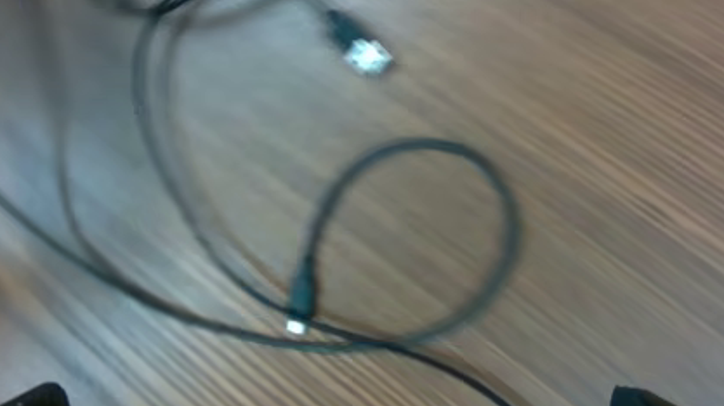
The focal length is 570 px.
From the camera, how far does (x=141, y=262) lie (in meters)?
0.32

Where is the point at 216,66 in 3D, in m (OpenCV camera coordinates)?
(-0.074, -0.069, 0.283)

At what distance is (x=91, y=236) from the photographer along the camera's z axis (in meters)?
0.32

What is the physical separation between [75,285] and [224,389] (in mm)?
113

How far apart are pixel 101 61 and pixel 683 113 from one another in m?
0.28

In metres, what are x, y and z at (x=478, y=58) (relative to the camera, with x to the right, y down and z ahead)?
(0.050, -0.062, 0.243)

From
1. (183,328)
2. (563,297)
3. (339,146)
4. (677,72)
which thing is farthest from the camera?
(183,328)

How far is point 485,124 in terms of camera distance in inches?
9.69

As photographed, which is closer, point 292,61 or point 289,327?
point 292,61

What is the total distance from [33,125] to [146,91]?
0.278ft

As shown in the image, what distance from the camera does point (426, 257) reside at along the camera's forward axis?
0.860ft

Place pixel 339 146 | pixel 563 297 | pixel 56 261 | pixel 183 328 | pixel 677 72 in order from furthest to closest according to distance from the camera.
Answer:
pixel 56 261 > pixel 183 328 > pixel 339 146 > pixel 563 297 > pixel 677 72

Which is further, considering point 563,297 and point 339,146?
point 339,146

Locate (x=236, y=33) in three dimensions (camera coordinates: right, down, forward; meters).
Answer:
(-0.062, -0.084, 0.277)

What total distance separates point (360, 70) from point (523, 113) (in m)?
0.07

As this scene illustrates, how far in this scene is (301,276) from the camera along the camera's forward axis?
0.28 meters

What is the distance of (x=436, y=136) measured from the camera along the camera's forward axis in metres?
0.25

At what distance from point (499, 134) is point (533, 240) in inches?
1.90

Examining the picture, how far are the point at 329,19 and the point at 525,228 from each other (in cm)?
13.0

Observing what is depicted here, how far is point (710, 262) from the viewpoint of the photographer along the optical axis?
0.23 m

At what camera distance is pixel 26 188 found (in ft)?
1.10

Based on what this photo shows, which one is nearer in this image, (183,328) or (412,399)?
(412,399)

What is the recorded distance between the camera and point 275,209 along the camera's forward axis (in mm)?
283
